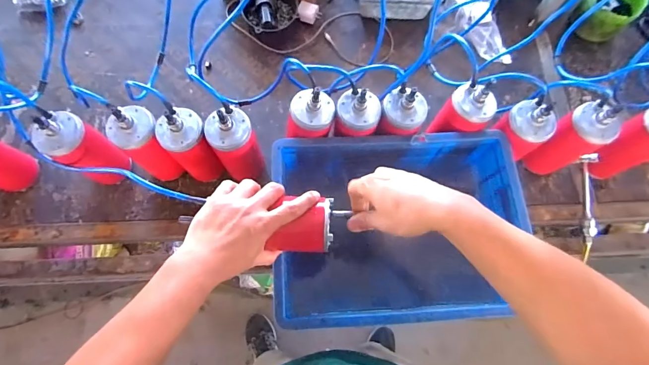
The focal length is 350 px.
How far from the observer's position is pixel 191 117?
0.565 metres

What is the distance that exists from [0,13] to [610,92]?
1.239m

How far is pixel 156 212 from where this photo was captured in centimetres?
69.2

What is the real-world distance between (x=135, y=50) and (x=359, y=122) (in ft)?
1.962

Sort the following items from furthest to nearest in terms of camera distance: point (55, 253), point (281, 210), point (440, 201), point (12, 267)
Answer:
point (55, 253)
point (12, 267)
point (281, 210)
point (440, 201)

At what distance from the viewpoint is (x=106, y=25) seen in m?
0.818

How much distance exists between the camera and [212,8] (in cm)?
82.9

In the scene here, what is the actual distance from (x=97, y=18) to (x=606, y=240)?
3.974 feet

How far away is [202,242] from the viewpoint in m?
0.416

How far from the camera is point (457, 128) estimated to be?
59.6cm

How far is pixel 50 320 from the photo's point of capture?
134.7 centimetres

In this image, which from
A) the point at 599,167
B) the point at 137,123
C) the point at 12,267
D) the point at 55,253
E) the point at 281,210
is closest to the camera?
the point at 281,210

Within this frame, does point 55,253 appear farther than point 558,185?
Yes

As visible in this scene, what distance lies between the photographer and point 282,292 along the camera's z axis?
51.2 centimetres

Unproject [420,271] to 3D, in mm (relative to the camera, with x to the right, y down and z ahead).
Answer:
(175, 162, 642)

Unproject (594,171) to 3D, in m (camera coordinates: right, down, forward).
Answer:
(0.560, -0.022, 0.728)

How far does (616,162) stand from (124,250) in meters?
1.556

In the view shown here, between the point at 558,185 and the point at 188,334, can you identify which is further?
the point at 188,334

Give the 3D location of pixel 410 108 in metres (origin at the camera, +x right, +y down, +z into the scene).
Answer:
(0.140, -0.121, 0.574)

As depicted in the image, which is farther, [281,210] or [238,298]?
[238,298]

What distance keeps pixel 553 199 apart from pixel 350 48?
54.3 centimetres

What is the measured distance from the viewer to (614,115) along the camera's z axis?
55.5cm

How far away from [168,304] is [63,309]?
1362 millimetres
